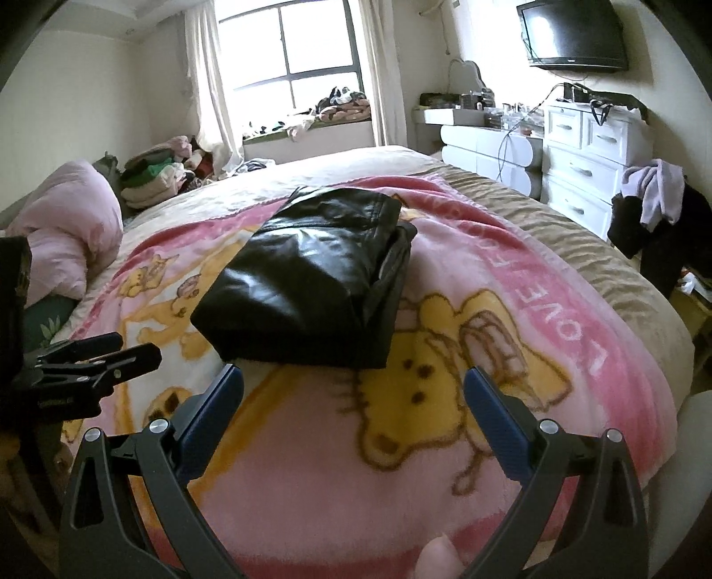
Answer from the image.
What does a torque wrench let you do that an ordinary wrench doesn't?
It lets you tighten a bolt to a specific, measured torque.

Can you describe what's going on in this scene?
A gripper with two dark jaws is held over a bed in a lived-in bedroom, facing a folded, shiny black item. The bed is covered with a pink blanket showing yellow cartoon animals. Around it are piles of clothes, white drawers, a curtained window and a screen on the wall.

Out of the blanket at pixel 511,312 and the point at 387,64, which is closer in?
Closer: the blanket at pixel 511,312

camera to the beige cover at pixel 578,232 distance pls
A rough figure will do.
Roughly 40 cm from the viewpoint.

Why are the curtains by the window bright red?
The curtains aren't red; they are a pale, creamy white.

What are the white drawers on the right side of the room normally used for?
Storing clothes and other belongings

Is the gap between the camera and the point at 309,114 smaller than 100 cm? Return a boolean.
false

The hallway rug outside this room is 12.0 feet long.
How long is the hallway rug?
The hallway rug is 12.0 feet long.

